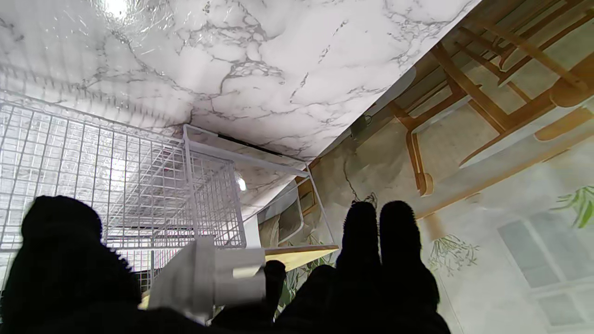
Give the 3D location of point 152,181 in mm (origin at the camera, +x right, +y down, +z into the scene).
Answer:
(-228, 7, 416)

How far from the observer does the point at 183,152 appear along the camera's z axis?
32.8 centimetres

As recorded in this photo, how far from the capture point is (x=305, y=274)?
0.812 metres

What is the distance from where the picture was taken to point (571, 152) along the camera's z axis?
1.161 ft

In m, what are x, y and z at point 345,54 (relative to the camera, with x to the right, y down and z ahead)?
(0.066, -0.149, 0.308)

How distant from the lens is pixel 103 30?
213mm

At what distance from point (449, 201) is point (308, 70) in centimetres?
37.1

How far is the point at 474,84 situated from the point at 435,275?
372mm

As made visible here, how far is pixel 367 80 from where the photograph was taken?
356 mm

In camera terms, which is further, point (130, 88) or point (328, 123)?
point (328, 123)

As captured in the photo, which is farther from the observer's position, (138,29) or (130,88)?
(130,88)

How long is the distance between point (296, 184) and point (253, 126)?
22.07 inches

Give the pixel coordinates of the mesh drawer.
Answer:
(115, 172)

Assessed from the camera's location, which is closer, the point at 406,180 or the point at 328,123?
the point at 328,123

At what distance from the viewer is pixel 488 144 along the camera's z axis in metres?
0.446

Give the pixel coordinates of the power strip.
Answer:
(209, 278)

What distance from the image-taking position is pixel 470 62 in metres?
0.506

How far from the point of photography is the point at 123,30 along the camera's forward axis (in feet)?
0.713

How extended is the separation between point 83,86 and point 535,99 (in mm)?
620
